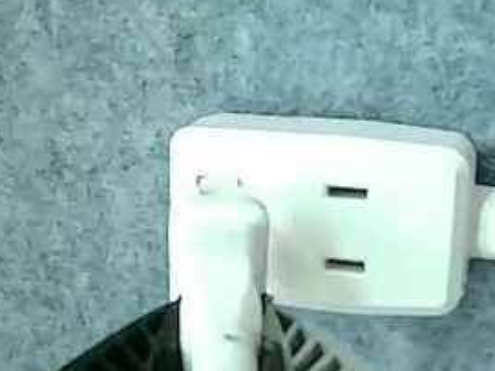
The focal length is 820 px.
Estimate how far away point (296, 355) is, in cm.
11.8
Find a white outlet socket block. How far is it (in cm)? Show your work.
Location: (380, 212)
Endpoints: (335, 309), (349, 121)
Apparent size = sqrt((349 - 335)^2 + (309 - 121)^2) = 189 px
Actual size: about 3.1 cm
Distance = focal length * actual size / apparent size = 820 * 3.1 / 189 = 13.4 cm
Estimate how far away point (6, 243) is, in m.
0.174
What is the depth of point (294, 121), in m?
0.140
